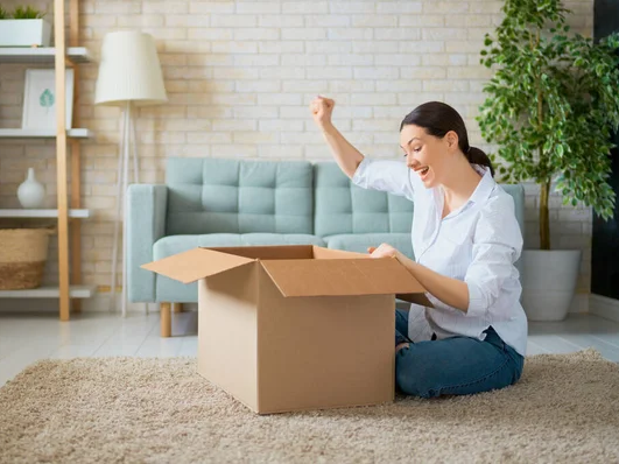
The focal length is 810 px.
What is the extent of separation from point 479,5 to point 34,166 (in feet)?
8.28

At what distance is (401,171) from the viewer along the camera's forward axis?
250 centimetres

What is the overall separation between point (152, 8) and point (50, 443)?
117 inches

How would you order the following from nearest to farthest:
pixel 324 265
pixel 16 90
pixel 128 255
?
pixel 324 265 → pixel 128 255 → pixel 16 90

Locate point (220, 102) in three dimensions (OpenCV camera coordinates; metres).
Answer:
(-0.47, -0.69, 4.28)

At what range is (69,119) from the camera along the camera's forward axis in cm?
407

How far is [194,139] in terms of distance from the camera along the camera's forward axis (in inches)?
168

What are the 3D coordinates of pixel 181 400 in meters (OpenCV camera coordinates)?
(-0.35, 0.46, 2.17)

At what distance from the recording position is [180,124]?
4.26 metres

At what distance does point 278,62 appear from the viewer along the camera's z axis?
169 inches

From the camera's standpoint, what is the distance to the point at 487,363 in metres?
2.19

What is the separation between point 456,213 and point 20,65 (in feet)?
9.47

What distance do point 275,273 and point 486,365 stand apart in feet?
2.36

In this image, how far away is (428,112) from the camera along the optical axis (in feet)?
7.13

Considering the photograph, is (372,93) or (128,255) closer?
(128,255)

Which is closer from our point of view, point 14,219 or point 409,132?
point 409,132

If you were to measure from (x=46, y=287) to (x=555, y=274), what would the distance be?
2.57m

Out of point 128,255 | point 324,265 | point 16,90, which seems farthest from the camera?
point 16,90

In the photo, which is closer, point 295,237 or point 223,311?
point 223,311

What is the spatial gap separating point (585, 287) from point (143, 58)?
8.66 ft

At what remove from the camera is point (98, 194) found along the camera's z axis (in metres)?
4.27

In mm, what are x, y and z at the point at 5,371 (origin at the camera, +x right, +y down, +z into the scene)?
(-1021, 468, 2687)

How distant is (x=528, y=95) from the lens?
405 centimetres
